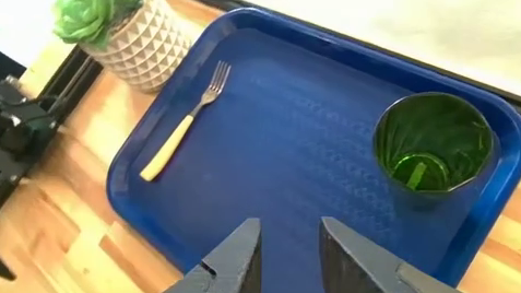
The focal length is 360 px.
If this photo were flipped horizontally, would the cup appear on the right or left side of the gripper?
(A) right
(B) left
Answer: B
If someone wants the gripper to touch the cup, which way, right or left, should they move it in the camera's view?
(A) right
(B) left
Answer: A
